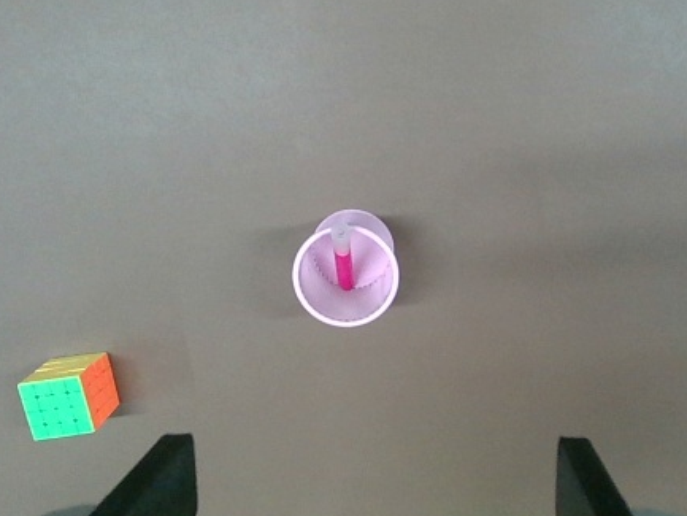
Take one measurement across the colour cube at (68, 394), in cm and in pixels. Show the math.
Real size ≈ 7.9 cm
Edge pixels: (60, 358), (78, 434)
Size in the image = √((78 - 60)² + (434 - 358)²) = 78 px
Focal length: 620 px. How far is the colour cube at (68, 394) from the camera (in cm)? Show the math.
Depth = focal length · real size / size in the image = 620 · 7.9 / 78 = 62.8 cm
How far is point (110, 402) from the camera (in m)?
0.628
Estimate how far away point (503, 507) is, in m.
0.692
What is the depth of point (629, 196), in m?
0.620
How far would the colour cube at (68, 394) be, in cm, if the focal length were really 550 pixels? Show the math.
Depth = focal length · real size / size in the image = 550 · 7.9 / 78 = 55.7 cm
